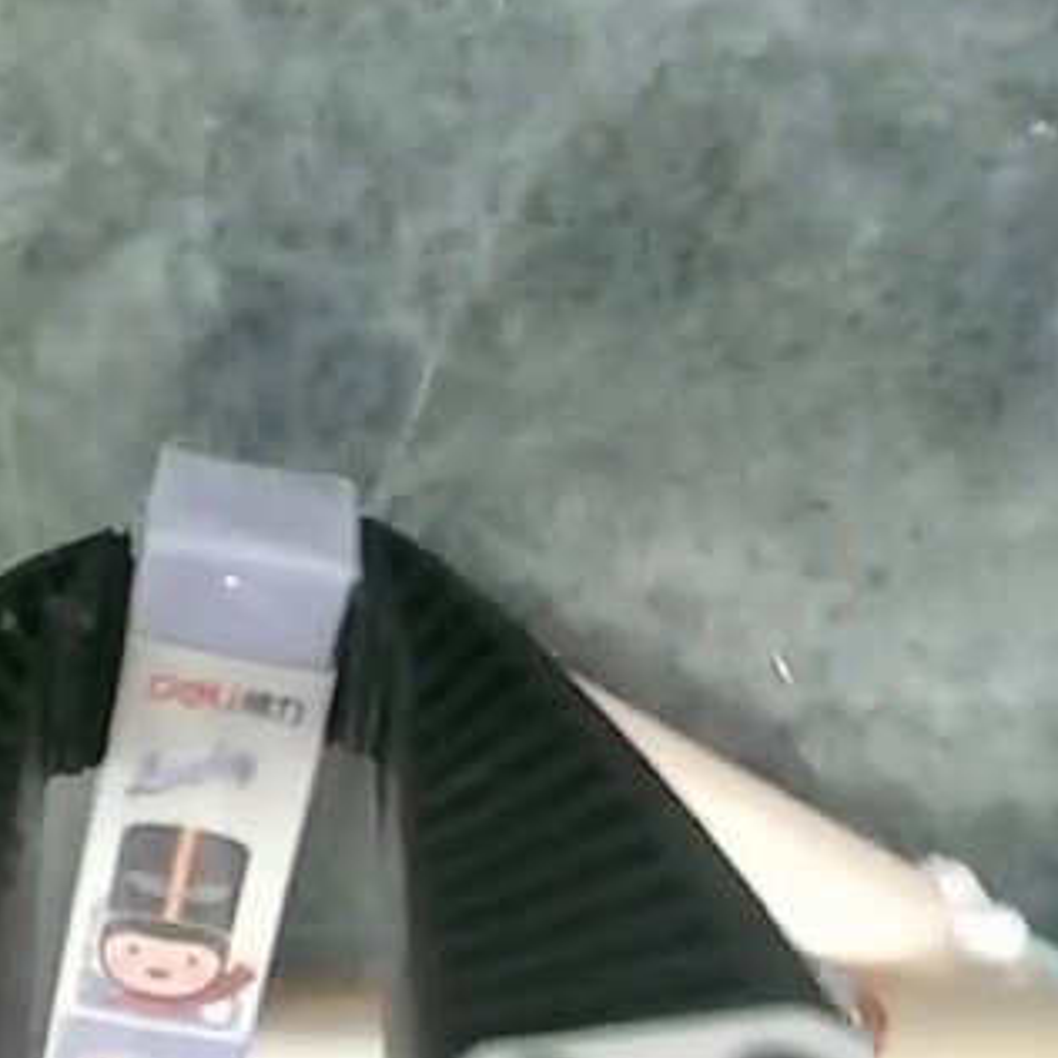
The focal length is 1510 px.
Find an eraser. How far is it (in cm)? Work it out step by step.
Location: (212, 818)
Edges: (96, 791), (303, 832)
Span in pixels = √((303 - 96)² + (832 - 791)²) = 211 px
Actual span ≈ 1.7 cm
Depth = focal length × actual span / span in pixels = 1510 × 1.7 / 211 = 12.2 cm
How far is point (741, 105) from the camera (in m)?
0.122
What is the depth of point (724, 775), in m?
0.135
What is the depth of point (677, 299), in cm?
12.8
